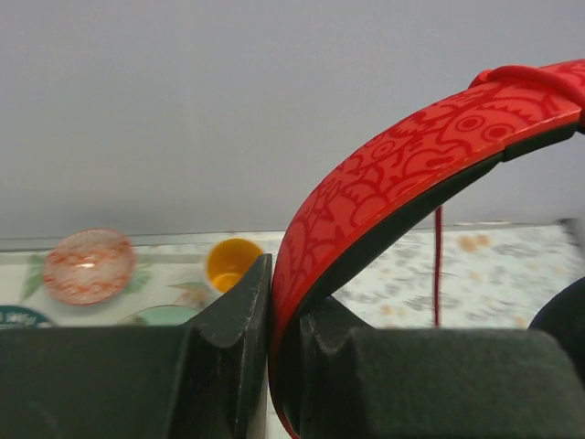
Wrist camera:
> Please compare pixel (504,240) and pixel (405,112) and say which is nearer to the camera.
pixel (405,112)
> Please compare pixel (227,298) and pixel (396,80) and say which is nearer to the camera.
pixel (227,298)
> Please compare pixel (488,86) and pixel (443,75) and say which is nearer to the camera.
pixel (488,86)
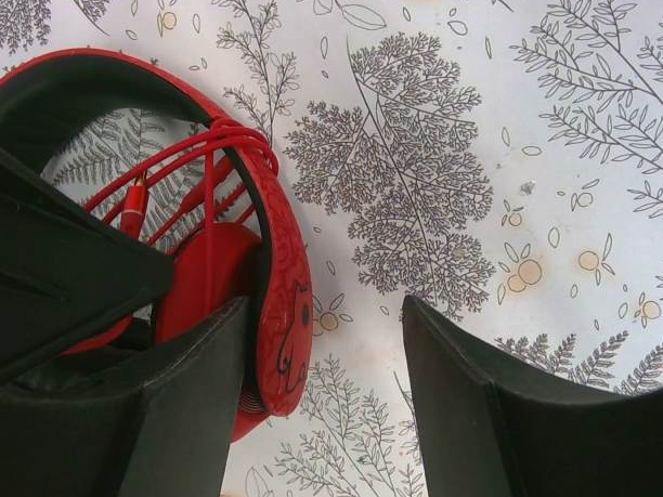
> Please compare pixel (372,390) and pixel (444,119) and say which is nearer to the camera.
pixel (444,119)
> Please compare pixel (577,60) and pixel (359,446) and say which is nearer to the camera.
pixel (577,60)
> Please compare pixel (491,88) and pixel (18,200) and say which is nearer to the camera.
pixel (18,200)
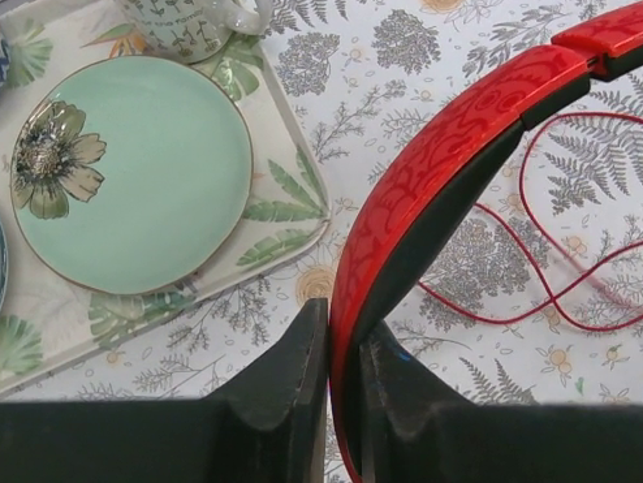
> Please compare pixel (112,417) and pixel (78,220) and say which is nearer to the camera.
pixel (112,417)
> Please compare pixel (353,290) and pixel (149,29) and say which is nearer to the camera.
pixel (353,290)
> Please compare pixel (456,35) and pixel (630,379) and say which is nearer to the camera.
pixel (630,379)
